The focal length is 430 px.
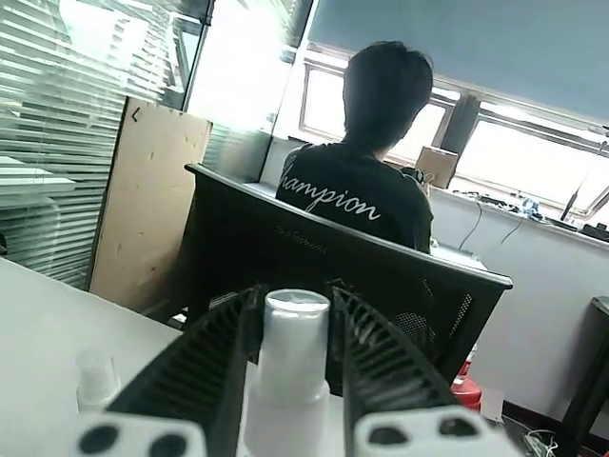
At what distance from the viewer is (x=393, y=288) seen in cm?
62.9

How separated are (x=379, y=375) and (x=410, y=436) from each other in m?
0.02

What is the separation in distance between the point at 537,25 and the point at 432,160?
2.160 ft

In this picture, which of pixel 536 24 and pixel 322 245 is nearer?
pixel 322 245

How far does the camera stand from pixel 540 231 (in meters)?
1.88

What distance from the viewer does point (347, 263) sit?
0.64m

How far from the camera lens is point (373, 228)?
761mm

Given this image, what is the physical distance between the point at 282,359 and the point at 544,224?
202.0 centimetres

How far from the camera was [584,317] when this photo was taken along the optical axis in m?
1.87

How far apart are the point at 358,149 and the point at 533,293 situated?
1.46 metres

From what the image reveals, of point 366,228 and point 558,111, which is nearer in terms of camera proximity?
point 366,228

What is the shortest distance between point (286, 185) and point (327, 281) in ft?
0.83

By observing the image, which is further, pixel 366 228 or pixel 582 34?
pixel 582 34

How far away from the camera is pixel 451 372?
2.062 feet

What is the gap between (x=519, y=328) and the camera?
1945 mm

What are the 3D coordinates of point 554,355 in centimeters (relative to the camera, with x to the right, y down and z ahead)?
(108.3, 56.5, 192.6)

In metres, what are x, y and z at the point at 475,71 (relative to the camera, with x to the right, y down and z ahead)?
(0.686, -0.662, 1.813)

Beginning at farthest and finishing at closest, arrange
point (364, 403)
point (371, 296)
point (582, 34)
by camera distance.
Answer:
point (582, 34) > point (371, 296) > point (364, 403)

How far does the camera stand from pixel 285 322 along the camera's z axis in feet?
0.41

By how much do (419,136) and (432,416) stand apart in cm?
200.8

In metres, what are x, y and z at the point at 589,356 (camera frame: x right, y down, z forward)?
(1.220, 0.561, 1.891)

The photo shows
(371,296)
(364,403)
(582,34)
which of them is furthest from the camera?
(582,34)

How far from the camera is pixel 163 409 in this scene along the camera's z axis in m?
0.08
